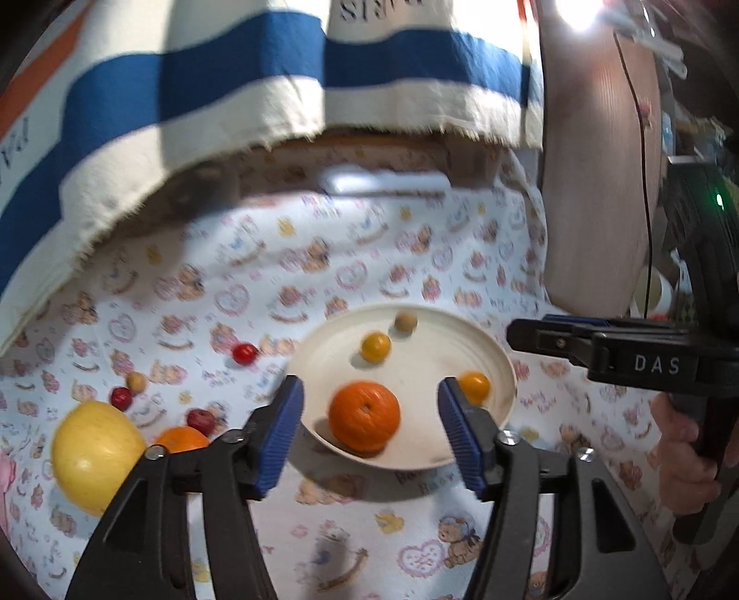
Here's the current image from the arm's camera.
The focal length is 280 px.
Find out if the spot at pixel x=348, y=447 is farther than 40 cm from the camera
A. Yes
B. No

B

Measure the straight-line distance from the spot at pixel x=272, y=190 to the spot at pixel x=348, y=447.
A. 18.0 cm
B. 29.3 cm
C. 47.5 cm
D. 11.1 cm

B

distance from camera to the spot at pixel x=421, y=295?
A. 37.3 cm
B. 17.6 cm

A

Which is more close to camera, the spot at pixel x=139, y=225 or the spot at pixel x=289, y=177?
A. the spot at pixel x=289, y=177
B. the spot at pixel x=139, y=225

B

How far does the camera sit from the spot at pixel x=542, y=346?
A. 7.5 cm
B. 13.3 cm

B

